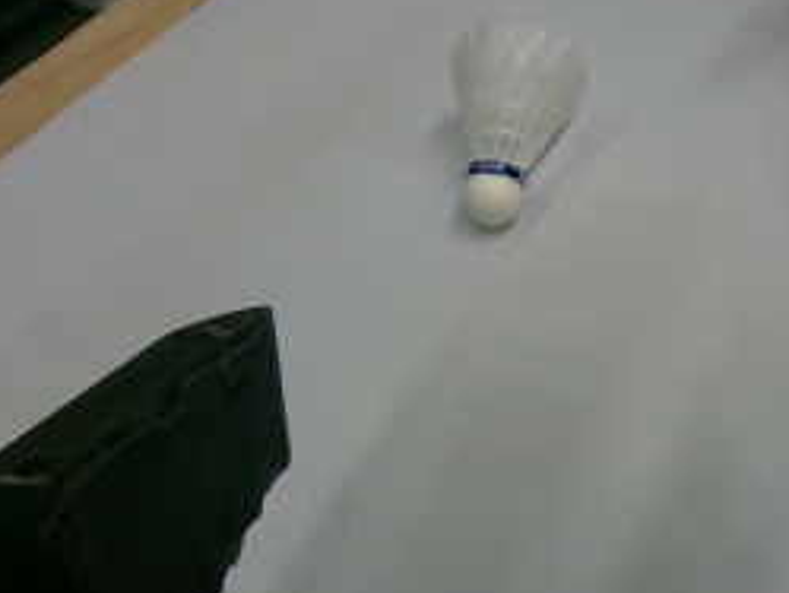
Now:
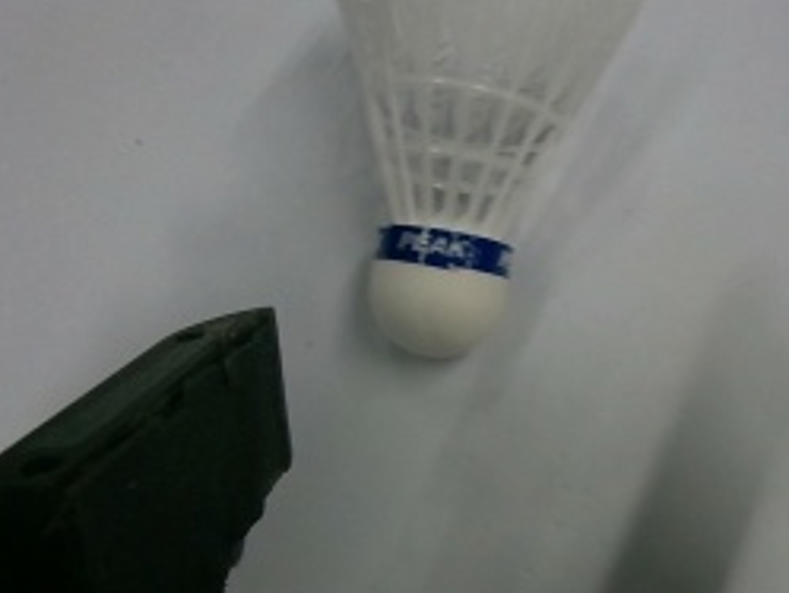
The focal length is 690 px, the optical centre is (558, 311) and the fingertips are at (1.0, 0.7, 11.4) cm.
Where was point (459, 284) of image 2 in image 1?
[498, 181]
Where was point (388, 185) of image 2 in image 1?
[472, 148]
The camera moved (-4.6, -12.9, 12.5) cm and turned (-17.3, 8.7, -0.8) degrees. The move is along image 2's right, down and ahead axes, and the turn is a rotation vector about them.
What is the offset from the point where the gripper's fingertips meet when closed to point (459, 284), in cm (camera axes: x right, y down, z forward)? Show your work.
Match in image 1: (498, 181)
Lens distortion: small
With the camera's turn undone = (498, 181) rotated by (17.3, -8.7, 0.8) degrees = (380, -65)
Disparity in y = -65 - 284 = -349 px
Pixels from centre = -65 - 311 = -376 px
Depth = (focal length * move down - pixels from centre * move ahead) / disparity = (690 * (-12.9) - (-376) * 12.5) / (-349) = (-8901 - (-4700)) / (-349) = -4201 / (-349) = 12.0 cm
Right of the camera = (x - centre x) * depth / focal length = (459 - 558) * 12.0 / 690 = -1.7 cm
Down from the camera = (y - centre y) * depth / focal length = (284 - 311) * 12.0 / 690 = -0.5 cm
From the fingertips = (right, down, depth) - fingertips = (-1.7, -0.5, 12.0) - (1.0, 0.7, 11.4) = (-2.7, -1.2, 0.6) cm
Between the fingers? maybe
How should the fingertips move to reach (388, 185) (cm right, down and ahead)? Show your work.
Match in image 1: (472, 148)
Lens distortion: small
With the camera's turn undone = (472, 148) rotated by (17.3, -8.7, 0.8) degrees = (347, -110)
Disparity in y = -110 - 185 = -295 px
Pixels from centre = -110 - 311 = -421 px
Depth = (focal length * move down - pixels from centre * move ahead) / disparity = (690 * (-12.9) - (-421) * 12.5) / (-295) = (-8901 - (-5262.5)) / (-295) = -3638.5 / (-295) = 12.3 cm
Right of the camera = (x - centre x) * depth / focal length = (388 - 558) * 12.3 / 690 = -3.0 cm
Down from the camera = (y - centre y) * depth / focal length = (185 - 311) * 12.3 / 690 = -2.2 cm
From the fingertips = (right, down, depth) - fingertips = (-3.0, -2.2, 12.3) - (1.0, 0.7, 11.4) = (-4.0, -2.9, 0.9) cm
Between the fingers? no
